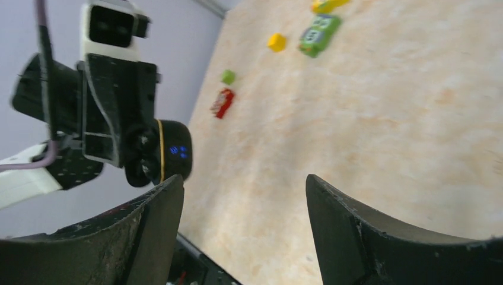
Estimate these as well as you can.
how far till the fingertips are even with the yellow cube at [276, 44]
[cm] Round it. approximately 40 cm
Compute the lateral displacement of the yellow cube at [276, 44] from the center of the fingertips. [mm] 54 mm right
